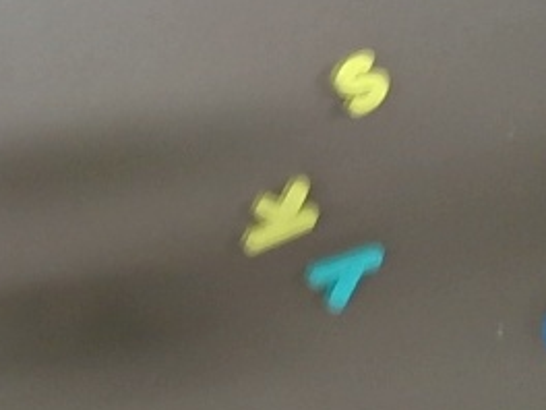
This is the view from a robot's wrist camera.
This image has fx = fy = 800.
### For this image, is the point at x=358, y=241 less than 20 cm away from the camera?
no

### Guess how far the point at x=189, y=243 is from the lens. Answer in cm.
The camera is 36 cm from the point at x=189, y=243.

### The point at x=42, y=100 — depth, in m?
It's roughly 0.32 m from the lens.

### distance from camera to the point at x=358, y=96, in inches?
The depth is 14 in.

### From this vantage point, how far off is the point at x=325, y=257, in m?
Somewhere near 0.38 m.

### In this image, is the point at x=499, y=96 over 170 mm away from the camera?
yes

